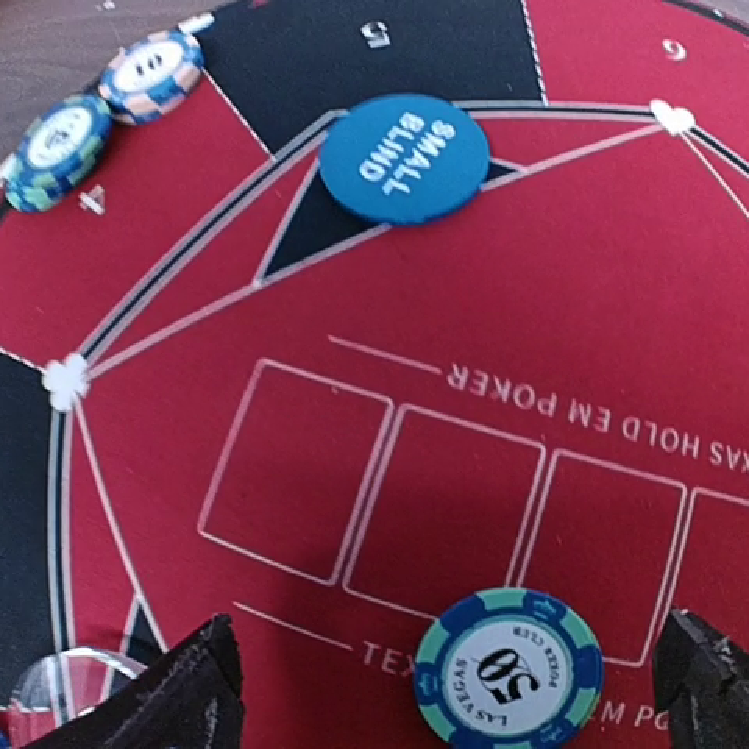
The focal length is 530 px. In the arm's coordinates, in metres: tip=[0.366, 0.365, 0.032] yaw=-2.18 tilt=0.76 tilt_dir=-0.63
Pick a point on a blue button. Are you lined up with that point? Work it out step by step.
Blue button: at (403, 159)
Going straight down, the gripper lands at: (452, 645)
Error right in the image ≈ -0.011 m
Error up in the image ≈ 0.125 m
Image right, in the arm's axes = (cos(yaw), sin(yaw)) = (cos(-2.18), sin(-2.18)) = (-0.572, -0.820)
Image up, in the arm's axes = (-sin(yaw), cos(yaw)) = (0.820, -0.572)
Move = error right × image right + error up × image up = -0.011 × (-0.572, -0.820) + 0.125 × (0.820, -0.572) = (0.109, -0.062) m
Goal = tip + move = (0.366, 0.365) + (0.109, -0.062) = (0.475, 0.303) m
Distance to move = √(0.109² + (-0.062)²) = 0.125 m
Lined up (within 0.02 m)? 0.125 ≥ 0.02, so no
